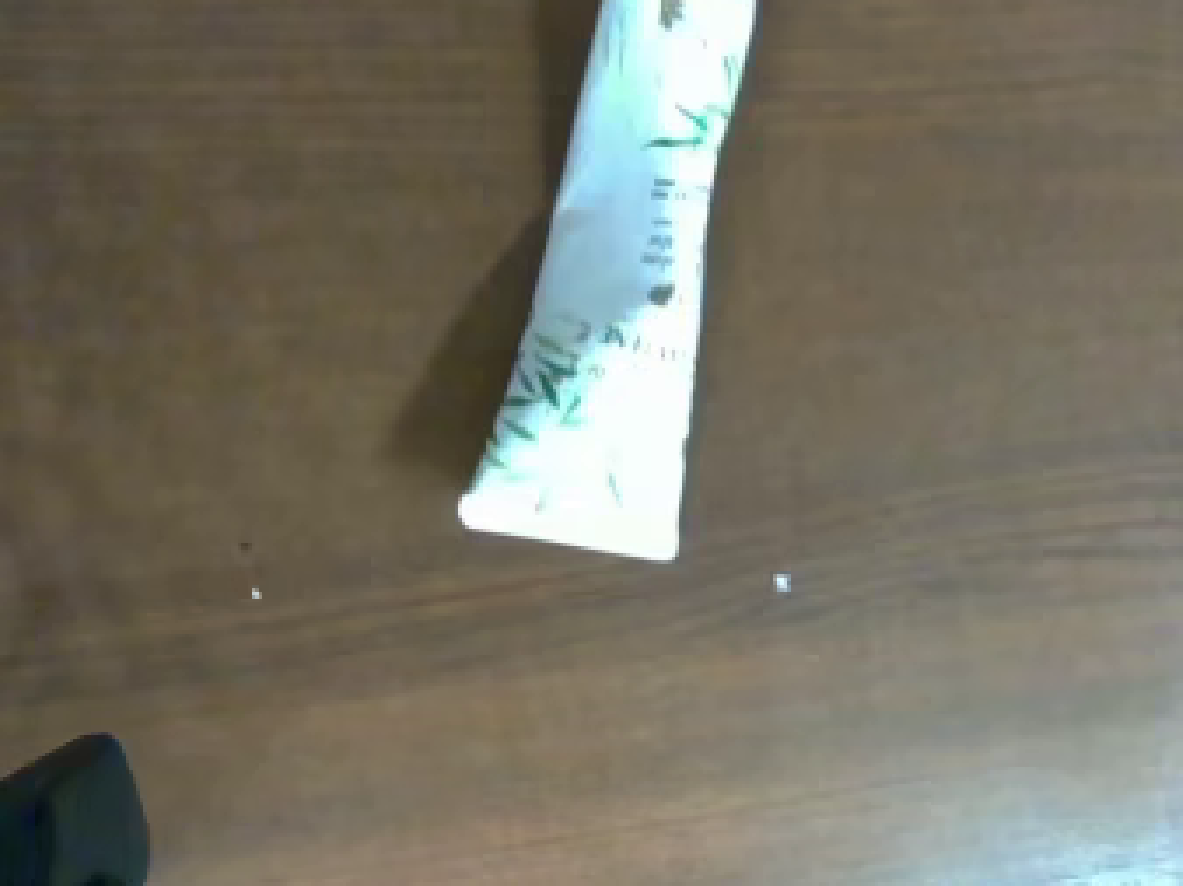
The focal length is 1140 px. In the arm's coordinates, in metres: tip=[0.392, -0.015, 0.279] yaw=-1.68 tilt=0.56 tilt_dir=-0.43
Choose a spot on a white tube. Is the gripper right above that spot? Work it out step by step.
White tube: at (579, 481)
Going straight down, the gripper lands at: (536, 554)
Gap right in the image ≈ 0.011 m
Gap up in the image ≈ 0.024 m
Image right, in the arm's axes = (cos(yaw), sin(yaw)) = (cos(-1.68), sin(-1.68)) = (-0.109, -0.994)
Image up, in the arm's axes = (-sin(yaw), cos(yaw)) = (0.994, -0.109)
Move = gap right · image right + gap up · image up = 0.011 · (-0.109, -0.994) + 0.024 · (0.994, -0.109) = (0.023, -0.014) m
New position = tip + move = (0.392, -0.015) + (0.023, -0.014) = (0.415, -0.029) m
Distance to move = √(0.023² + (-0.014)²) = 0.027 m
Lined up (within 0.02 m)? 0.027 ≥ 0.02, so no
